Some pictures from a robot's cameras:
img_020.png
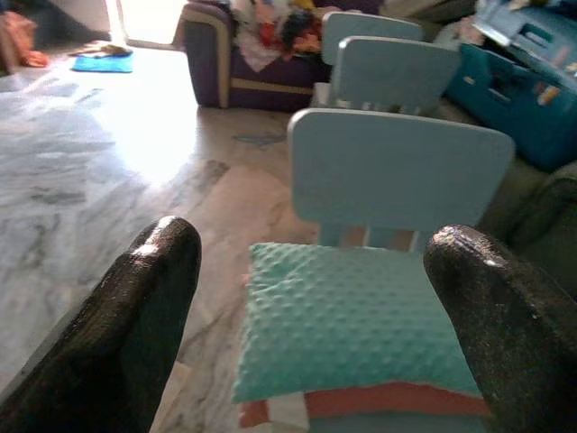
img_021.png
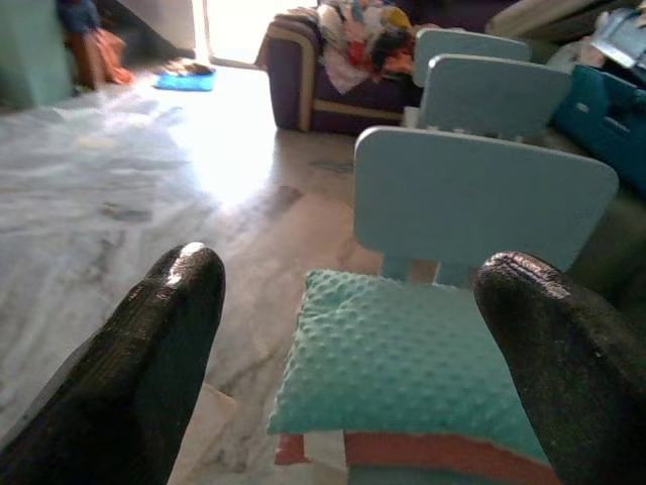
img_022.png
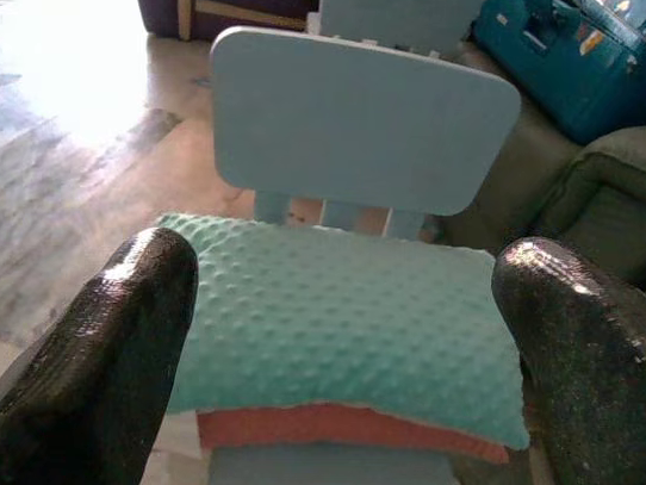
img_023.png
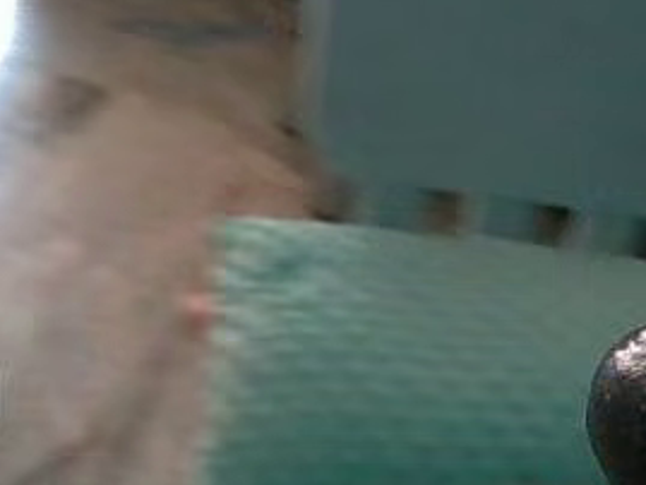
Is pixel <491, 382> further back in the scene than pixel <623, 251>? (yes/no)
No.
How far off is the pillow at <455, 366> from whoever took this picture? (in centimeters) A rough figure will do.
Approx. 61 cm.
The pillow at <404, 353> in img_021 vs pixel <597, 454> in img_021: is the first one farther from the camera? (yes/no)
Yes.
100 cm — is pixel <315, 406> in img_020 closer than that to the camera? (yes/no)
Yes.
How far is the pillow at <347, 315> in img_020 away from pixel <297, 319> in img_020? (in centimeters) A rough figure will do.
Approx. 7 cm.
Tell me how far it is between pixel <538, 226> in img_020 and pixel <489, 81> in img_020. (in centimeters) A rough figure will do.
Approx. 49 cm.
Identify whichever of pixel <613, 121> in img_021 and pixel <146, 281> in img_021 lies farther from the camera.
Pixel <613, 121> in img_021.
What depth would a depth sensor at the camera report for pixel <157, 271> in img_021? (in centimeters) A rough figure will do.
Approx. 8 cm.
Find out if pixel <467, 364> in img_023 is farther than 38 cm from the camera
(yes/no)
Yes.
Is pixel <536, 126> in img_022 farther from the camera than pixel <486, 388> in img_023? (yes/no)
Yes.
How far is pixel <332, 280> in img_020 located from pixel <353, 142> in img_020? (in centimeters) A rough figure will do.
Approx. 22 cm.
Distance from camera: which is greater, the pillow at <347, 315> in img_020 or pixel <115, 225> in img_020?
Pixel <115, 225> in img_020.
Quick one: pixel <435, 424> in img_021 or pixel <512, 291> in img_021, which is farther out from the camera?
Pixel <435, 424> in img_021.
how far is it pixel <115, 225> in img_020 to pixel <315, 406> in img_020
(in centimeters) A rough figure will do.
Approx. 98 cm.
